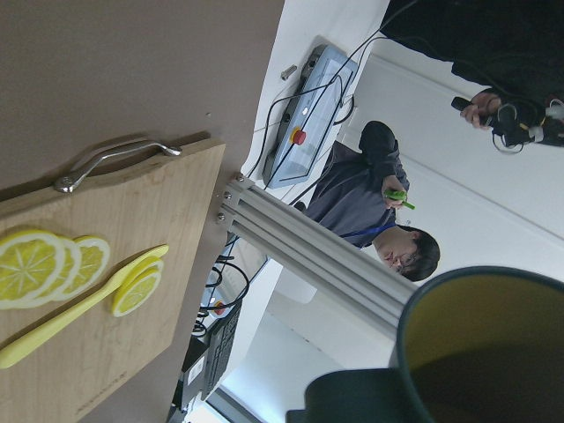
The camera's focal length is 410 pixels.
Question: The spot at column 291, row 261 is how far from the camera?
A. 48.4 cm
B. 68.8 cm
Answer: A. 48.4 cm

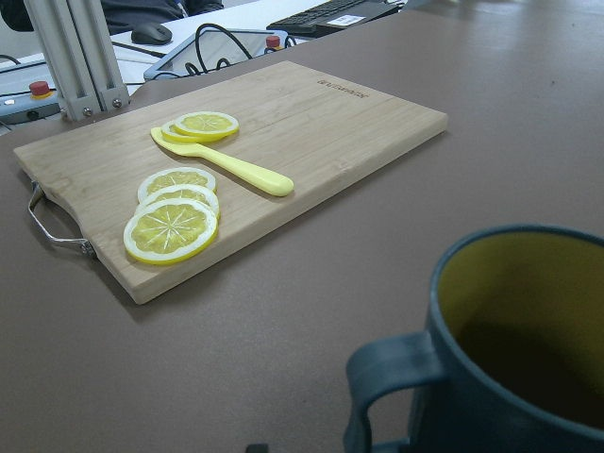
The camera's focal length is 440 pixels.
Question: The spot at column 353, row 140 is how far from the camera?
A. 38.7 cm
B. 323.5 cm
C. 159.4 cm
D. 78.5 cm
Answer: A. 38.7 cm

